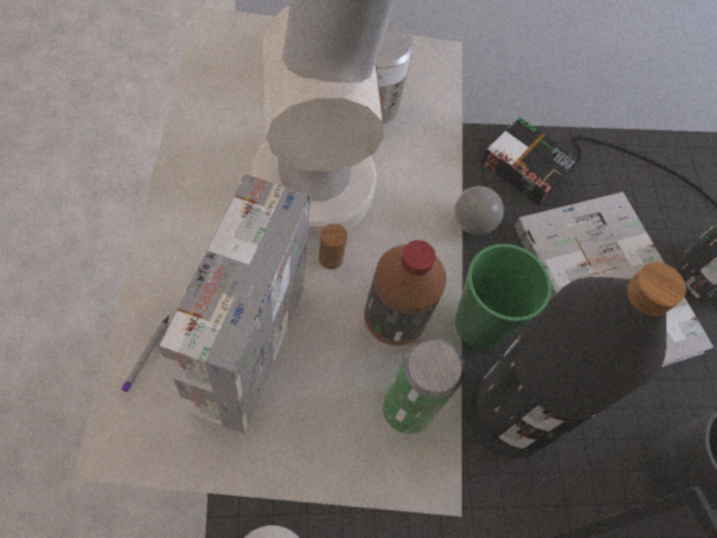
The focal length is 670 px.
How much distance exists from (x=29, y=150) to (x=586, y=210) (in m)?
1.574

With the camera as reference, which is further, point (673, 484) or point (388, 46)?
point (388, 46)

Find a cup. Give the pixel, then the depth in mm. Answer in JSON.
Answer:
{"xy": [503, 291], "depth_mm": 716}

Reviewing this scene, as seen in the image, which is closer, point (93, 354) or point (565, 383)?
point (565, 383)

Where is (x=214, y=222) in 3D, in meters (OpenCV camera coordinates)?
(-0.162, -0.052, 0.757)

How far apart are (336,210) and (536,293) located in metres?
0.231

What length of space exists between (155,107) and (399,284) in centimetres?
153.6

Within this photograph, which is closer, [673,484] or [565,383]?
[565,383]

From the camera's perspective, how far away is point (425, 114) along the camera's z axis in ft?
2.825

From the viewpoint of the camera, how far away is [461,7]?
1099mm

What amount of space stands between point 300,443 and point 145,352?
0.591ft

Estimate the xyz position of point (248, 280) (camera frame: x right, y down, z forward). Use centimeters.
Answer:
(-8.6, 0.9, 52.2)

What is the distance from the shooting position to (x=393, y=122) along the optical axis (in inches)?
33.46

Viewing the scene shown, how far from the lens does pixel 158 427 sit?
0.648 meters

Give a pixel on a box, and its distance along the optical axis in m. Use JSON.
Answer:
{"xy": [240, 304], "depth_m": 0.513}

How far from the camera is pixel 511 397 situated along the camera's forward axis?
1.859ft

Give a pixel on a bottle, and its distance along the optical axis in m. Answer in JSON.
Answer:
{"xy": [575, 360], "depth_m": 0.465}

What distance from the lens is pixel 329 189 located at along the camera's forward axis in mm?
729

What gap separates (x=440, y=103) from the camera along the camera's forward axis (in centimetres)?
87.3

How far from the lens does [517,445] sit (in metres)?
0.626
